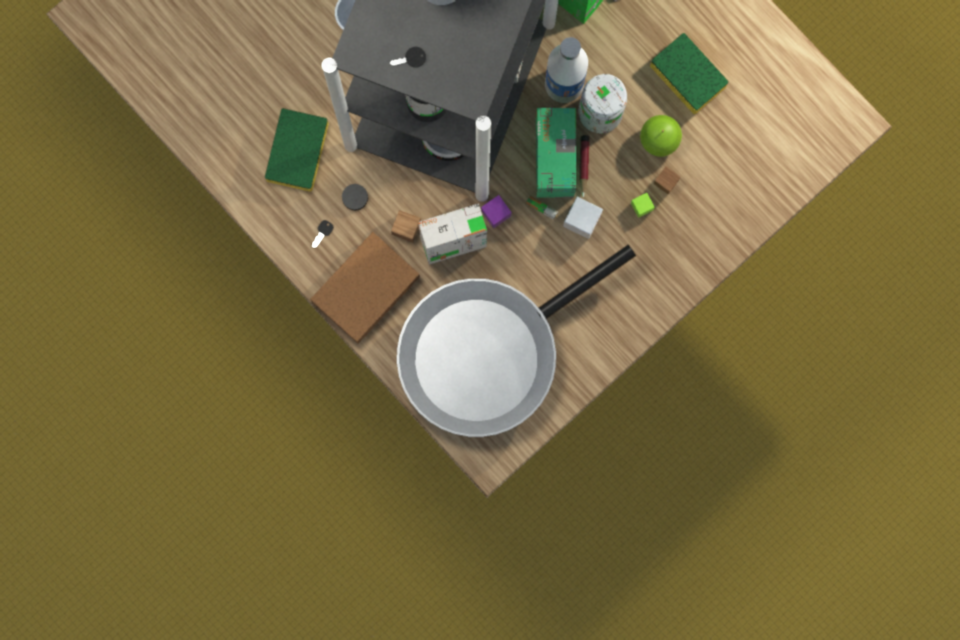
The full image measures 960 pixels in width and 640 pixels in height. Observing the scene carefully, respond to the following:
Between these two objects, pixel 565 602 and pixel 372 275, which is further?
pixel 565 602

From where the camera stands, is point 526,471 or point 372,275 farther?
point 526,471

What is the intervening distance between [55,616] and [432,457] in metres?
0.749

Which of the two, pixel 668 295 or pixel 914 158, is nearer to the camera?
pixel 668 295

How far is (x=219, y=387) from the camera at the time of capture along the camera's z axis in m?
4.167

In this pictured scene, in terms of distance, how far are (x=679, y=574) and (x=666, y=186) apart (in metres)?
0.966

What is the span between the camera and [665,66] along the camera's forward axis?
3453 mm

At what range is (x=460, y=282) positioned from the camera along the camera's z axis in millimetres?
3400

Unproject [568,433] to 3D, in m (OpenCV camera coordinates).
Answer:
(0.164, 0.210, 4.158)

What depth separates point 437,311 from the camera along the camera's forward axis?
343.1 centimetres

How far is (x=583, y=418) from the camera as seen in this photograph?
416.2 centimetres

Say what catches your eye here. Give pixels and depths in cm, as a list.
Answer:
- box [555, 152]: 339.5 cm

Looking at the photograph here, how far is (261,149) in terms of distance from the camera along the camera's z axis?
11.387 feet

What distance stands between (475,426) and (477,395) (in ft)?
0.170

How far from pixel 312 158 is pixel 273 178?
6.7 centimetres

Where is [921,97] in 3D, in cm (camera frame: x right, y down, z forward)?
(83.4, -42.0, 424.1)

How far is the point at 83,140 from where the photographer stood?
4226mm

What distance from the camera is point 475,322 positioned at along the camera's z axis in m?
3.433
